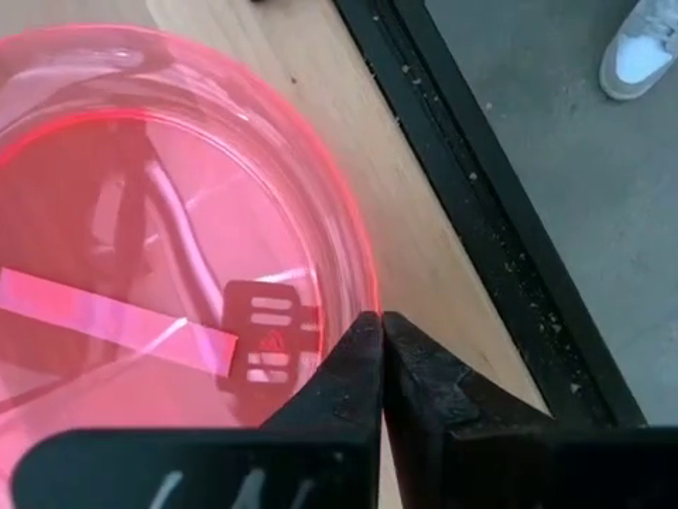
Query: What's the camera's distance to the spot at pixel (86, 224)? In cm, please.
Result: 13.9
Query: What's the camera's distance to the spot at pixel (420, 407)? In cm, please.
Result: 7.0
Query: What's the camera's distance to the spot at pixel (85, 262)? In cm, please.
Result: 13.9
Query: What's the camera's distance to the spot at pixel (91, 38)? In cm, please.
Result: 13.6
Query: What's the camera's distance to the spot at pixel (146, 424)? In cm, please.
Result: 14.0
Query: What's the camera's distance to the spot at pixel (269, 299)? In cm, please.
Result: 13.4
